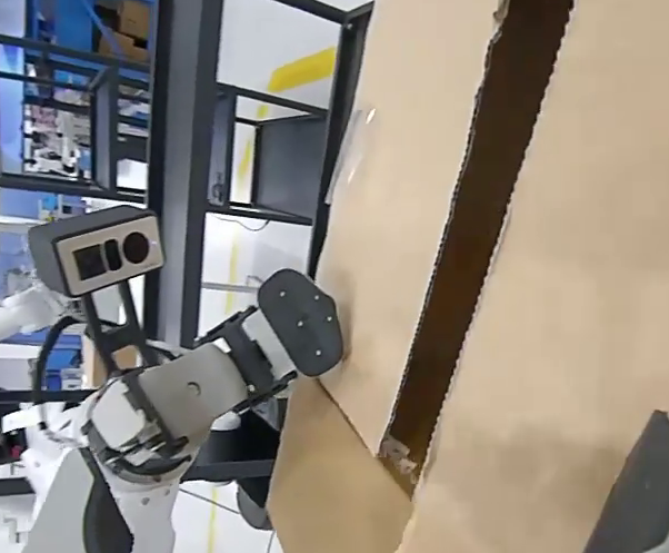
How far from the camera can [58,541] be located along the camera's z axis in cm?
8.6

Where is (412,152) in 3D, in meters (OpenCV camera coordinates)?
(0.033, -0.053, 0.258)

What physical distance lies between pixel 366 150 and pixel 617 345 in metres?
0.18

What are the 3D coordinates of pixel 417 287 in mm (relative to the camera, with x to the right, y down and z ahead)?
(34, 8, 244)

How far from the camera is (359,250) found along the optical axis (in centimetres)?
29.5

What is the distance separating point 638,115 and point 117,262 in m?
0.27

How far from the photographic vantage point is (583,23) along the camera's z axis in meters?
0.17

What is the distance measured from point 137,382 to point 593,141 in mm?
220

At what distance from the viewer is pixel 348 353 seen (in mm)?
297

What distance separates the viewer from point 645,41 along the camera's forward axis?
15.4cm

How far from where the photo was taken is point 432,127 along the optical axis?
245 millimetres

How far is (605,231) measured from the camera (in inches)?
6.22

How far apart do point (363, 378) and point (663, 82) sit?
18.6cm

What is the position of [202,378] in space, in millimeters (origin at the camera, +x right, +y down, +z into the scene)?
(-72, 57, 286)

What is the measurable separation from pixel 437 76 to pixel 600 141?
0.10 metres

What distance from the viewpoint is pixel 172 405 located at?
10.68 inches

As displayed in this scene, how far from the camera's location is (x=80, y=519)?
90mm

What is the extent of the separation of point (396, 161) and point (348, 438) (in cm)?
15.0
